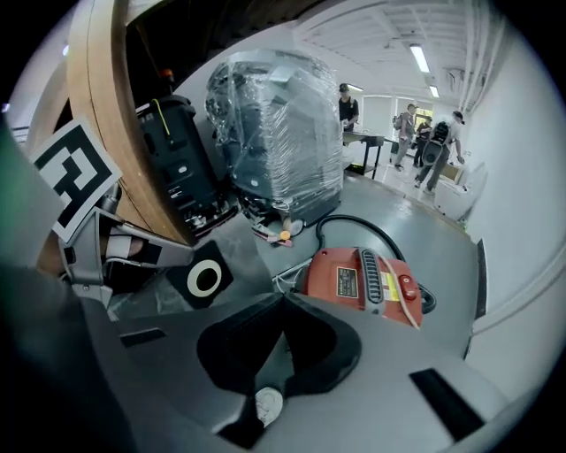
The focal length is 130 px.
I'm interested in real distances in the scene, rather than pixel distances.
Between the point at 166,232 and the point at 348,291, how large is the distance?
54.3 centimetres

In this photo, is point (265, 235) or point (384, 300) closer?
point (384, 300)

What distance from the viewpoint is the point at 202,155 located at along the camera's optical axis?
80.5 centimetres

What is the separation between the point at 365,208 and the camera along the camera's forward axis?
107.9cm

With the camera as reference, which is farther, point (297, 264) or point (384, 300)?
point (297, 264)

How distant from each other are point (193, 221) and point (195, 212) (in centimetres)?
7.5

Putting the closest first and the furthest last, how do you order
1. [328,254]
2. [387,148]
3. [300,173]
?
[328,254] < [300,173] < [387,148]

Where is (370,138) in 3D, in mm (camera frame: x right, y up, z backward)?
(1123, 1142, -1366)

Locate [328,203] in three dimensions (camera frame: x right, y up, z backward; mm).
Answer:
(336, 175, -952)

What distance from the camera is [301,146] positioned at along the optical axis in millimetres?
588

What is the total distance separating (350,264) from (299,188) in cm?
55.4

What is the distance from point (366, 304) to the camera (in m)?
0.16

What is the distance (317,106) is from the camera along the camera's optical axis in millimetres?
513

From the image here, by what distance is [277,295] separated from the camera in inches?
3.96

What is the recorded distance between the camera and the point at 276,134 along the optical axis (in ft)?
1.66

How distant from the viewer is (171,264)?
0.391 feet

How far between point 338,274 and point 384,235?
828 millimetres
